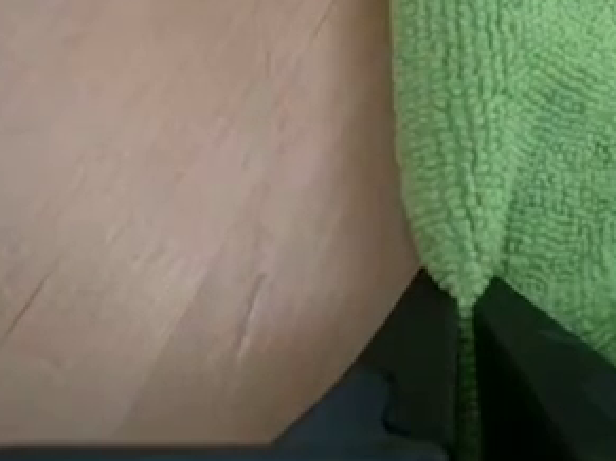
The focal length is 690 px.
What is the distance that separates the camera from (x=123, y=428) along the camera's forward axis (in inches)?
3.38

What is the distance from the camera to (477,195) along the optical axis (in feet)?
0.325

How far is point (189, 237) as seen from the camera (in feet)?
0.301

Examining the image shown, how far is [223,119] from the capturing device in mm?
96

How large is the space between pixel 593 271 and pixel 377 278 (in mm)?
37

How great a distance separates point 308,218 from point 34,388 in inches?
1.59

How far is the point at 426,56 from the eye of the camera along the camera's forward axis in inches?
4.07

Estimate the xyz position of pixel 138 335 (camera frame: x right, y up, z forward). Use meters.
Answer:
(-0.021, -0.013, 0.088)

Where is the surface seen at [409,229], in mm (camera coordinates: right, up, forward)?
(16, 0, 103)

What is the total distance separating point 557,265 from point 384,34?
0.152 ft

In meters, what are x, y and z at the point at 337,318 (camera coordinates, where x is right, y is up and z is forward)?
(0.005, -0.012, 0.099)

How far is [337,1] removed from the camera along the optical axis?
0.105 metres

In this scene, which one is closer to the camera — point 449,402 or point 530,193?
point 449,402

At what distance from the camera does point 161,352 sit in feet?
0.291

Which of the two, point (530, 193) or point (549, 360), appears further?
point (530, 193)

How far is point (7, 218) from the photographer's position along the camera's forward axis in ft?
0.274

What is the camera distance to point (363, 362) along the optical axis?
0.075 metres
